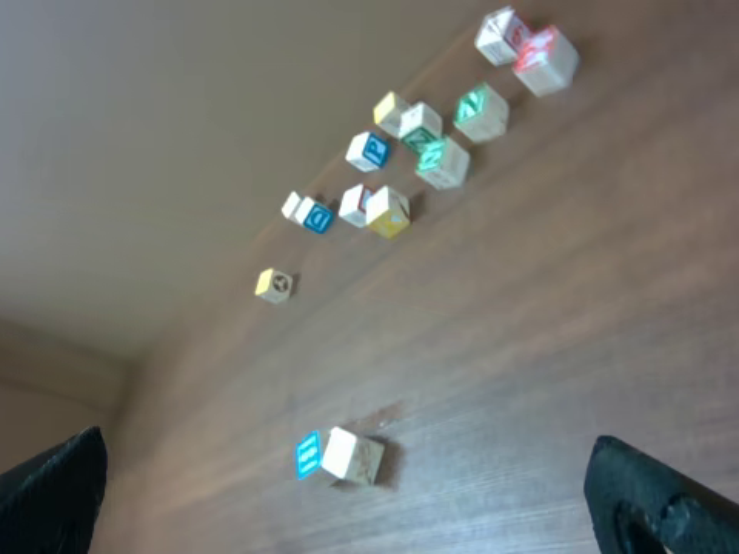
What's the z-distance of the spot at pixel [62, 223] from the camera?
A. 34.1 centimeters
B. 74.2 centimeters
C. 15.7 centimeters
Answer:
B
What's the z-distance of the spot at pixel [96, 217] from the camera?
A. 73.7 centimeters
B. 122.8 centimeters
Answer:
A
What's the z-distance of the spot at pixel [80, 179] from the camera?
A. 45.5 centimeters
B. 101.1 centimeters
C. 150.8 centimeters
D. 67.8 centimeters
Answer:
D
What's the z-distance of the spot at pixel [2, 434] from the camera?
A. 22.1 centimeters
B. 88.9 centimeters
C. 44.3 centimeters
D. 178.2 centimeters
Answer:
B
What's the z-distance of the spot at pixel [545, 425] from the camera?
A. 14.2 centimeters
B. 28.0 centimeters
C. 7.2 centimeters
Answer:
B
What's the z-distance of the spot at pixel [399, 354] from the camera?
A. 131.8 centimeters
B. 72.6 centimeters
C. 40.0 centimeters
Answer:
C
